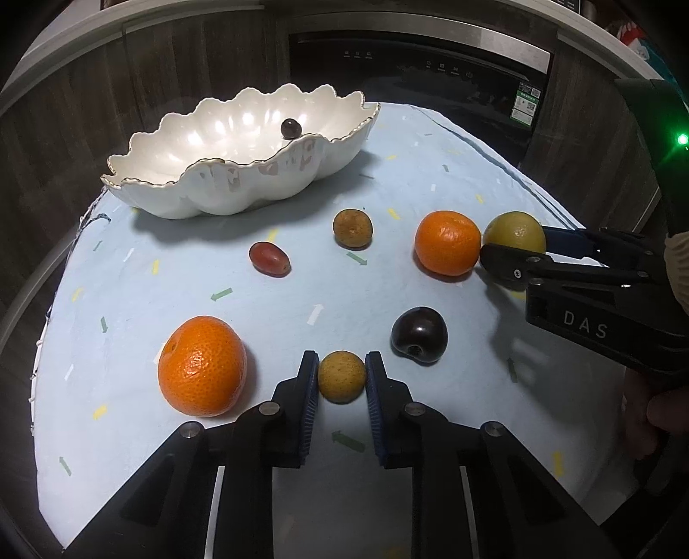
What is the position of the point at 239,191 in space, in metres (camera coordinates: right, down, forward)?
(-0.066, -0.066, 0.156)

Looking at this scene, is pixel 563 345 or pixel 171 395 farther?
pixel 563 345

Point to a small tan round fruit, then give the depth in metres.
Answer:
(342, 382), 0.105 metres

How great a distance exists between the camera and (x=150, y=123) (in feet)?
1.115

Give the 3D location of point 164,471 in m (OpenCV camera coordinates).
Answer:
(-0.046, 0.047, 0.046)

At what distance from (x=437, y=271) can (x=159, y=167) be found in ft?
1.023

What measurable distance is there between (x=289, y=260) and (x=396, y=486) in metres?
0.141

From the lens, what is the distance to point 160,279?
161 mm

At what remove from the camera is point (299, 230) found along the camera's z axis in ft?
0.623

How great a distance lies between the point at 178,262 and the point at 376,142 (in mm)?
265

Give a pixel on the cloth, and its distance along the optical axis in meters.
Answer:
[430, 171], 0.250 meters

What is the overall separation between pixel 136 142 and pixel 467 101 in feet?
1.823

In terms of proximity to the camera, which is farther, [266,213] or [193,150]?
[193,150]

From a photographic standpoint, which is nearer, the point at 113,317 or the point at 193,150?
the point at 113,317

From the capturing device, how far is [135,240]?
187mm

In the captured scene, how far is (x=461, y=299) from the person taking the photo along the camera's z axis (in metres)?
0.153

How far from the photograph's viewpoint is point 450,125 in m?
0.342

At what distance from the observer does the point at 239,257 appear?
0.569 feet

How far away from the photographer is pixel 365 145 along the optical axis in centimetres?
28.9
